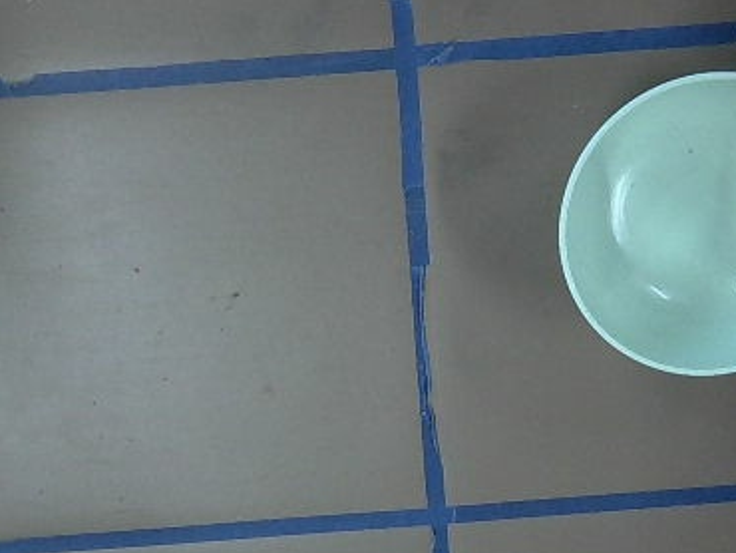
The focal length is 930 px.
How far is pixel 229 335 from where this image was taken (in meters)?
0.480

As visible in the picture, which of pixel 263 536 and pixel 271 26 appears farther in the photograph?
pixel 263 536

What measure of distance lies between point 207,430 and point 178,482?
0.034 metres

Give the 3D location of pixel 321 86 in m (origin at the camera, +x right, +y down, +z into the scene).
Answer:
(-0.022, -0.091, 0.446)

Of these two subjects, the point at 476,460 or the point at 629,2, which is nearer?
the point at 629,2

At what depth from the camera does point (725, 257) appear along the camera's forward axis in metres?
0.446

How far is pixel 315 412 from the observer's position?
0.489 metres

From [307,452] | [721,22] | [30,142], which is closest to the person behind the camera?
[721,22]

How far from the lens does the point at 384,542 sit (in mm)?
505

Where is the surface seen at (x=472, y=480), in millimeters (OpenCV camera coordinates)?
(56, 109, 493)

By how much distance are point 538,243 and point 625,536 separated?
0.172m

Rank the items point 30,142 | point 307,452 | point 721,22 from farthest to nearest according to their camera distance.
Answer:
point 307,452 → point 30,142 → point 721,22

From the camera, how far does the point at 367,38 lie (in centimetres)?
43.9

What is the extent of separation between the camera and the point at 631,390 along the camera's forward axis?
476mm

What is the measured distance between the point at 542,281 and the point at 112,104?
227mm

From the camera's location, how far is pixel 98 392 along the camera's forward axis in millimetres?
492

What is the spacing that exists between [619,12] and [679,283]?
135 millimetres

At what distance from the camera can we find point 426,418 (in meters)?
0.486

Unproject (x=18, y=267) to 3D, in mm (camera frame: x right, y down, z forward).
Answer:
(-173, -5, 477)

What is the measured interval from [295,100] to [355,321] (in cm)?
11.4

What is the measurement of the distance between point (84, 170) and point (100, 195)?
0.014 metres

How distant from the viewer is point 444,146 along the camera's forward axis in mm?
450

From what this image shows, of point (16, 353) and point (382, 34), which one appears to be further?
point (16, 353)
